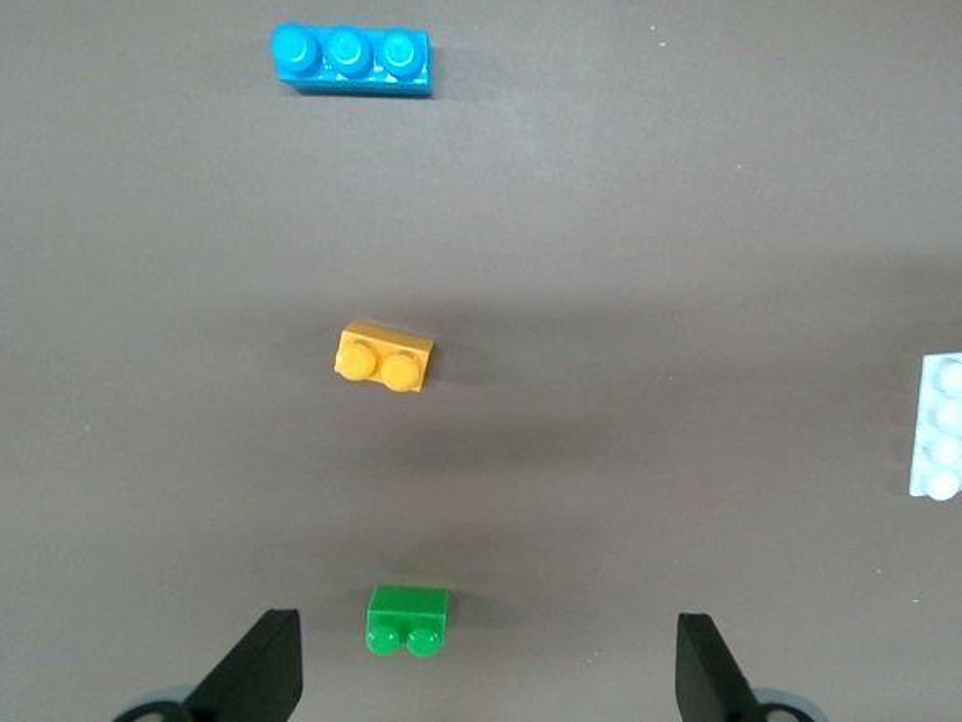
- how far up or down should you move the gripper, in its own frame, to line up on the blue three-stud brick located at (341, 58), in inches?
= 9.6 up
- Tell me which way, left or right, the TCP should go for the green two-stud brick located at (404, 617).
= left
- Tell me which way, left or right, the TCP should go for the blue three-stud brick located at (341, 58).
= left
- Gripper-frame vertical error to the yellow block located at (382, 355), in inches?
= 2.3 up
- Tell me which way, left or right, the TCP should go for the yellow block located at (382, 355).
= left
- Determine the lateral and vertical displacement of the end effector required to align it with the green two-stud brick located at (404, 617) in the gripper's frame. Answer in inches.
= 3.7 left, 6.0 down
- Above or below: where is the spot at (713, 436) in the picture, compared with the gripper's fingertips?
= above
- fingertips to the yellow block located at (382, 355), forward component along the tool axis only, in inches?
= 11.6
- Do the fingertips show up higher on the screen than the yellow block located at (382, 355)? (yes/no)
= no
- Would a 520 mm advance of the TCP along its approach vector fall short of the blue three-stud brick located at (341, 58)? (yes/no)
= no
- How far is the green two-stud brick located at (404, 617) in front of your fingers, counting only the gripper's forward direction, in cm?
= 33.6
